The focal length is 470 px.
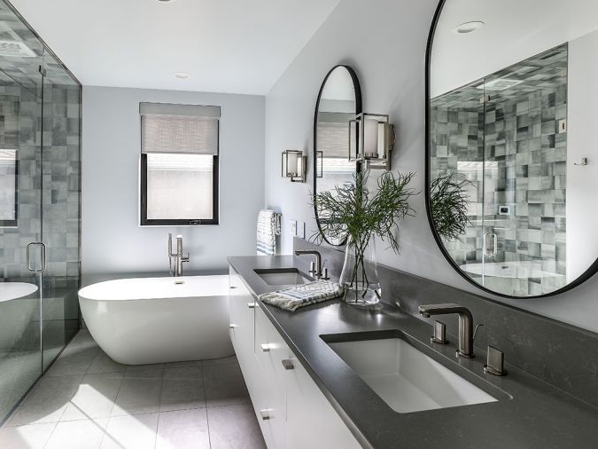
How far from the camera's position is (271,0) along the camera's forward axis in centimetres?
264

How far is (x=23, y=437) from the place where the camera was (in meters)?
2.51

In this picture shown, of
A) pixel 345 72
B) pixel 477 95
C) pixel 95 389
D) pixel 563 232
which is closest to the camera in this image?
pixel 563 232

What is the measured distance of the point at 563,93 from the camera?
1068mm

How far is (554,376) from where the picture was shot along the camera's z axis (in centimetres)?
110

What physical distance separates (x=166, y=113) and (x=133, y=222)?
45.0 inches

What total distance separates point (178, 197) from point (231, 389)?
7.66ft

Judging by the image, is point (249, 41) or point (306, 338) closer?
point (306, 338)

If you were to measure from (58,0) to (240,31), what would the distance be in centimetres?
108

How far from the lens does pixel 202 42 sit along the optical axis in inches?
131

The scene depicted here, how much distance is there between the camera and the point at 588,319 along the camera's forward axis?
105cm

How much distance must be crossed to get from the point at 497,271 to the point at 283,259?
2.21 meters

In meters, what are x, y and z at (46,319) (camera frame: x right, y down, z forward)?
(-1.89, 0.71, 3.52)

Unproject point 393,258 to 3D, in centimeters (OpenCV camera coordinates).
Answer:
(42, 15, 204)

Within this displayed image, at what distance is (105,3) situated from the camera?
8.92 feet

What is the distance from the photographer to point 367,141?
200 centimetres

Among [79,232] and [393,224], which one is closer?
[393,224]

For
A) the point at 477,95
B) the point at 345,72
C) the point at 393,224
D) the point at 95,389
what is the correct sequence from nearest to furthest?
the point at 477,95 < the point at 393,224 < the point at 345,72 < the point at 95,389

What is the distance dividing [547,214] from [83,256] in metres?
4.41

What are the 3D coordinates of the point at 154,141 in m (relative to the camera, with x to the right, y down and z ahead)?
(-1.45, -0.83, 4.70)

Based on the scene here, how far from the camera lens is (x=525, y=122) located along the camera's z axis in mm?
1187

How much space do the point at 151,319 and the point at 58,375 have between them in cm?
75
